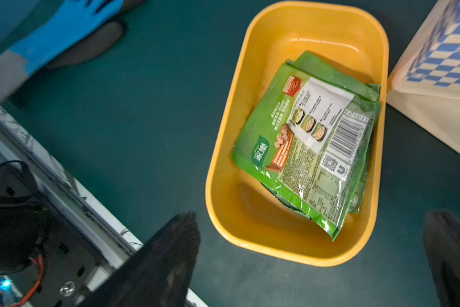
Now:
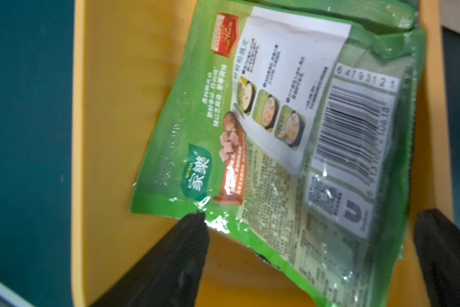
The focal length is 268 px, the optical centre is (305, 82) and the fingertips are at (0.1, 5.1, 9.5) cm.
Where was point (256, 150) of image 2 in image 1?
[299, 142]
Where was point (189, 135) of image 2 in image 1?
[260, 131]
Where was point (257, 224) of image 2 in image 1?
[289, 180]
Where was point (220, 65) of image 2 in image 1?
[286, 100]
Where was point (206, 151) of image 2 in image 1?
[267, 141]
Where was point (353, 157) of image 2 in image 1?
[345, 147]
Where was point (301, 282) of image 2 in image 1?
[307, 210]
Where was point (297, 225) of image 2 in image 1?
[312, 178]
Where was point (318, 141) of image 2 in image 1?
[331, 139]
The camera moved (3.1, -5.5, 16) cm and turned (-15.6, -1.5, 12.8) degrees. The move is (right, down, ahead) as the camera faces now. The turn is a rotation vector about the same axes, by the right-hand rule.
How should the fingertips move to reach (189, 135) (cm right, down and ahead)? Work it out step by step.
Match in image 1: (260, 131)
Lens distortion: small
Corrected for the turn = (260, 131) rotated by (15.6, 1.5, -12.8) degrees = (272, 66)
Parallax in x = 272 - 189 = 83 px
Pixels from centre = 272 - 305 = -33 px
Depth = (focal length * move right - pixels from centre * move ahead) / parallax = (268 * 3.1 - (-33) * 16) / 83 = (830.8 - (-528)) / 83 = 1358.8 / 83 = 16.4 cm
Right of the camera ≈ -7.1 cm
Down from the camera ≈ 3.0 cm
Offset = (right, down, depth) - fingertips = (-7.1, 3.0, 16.4) - (0.1, 5.1, 9.5) = (-7.2, -2.1, 6.9) cm
Between the fingers? no
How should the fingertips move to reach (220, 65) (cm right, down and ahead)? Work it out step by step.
Match in image 1: (286, 100)
Lens distortion: small
Corrected for the turn = (286, 100) rotated by (15.6, 1.5, -12.8) degrees = (289, 30)
Parallax in x = 289 - 220 = 69 px
Pixels from centre = 289 - 305 = -16 px
Depth = (focal length * move right - pixels from centre * move ahead) / parallax = (268 * 3.1 - (-16) * 16) / 69 = (830.8 - (-256)) / 69 = 1086.8 / 69 = 15.8 cm
Right of the camera = (x - centre x) * depth / focal length = (220 - 305) * 15.8 / 268 = -5.0 cm
Down from the camera = (y - centre y) * depth / focal length = (65 - 82) * 15.8 / 268 = -1.0 cm
Offset = (right, down, depth) - fingertips = (-5.0, -1.0, 15.8) - (0.1, 5.1, 9.5) = (-5.1, -6.1, 6.3) cm
Between the fingers? no
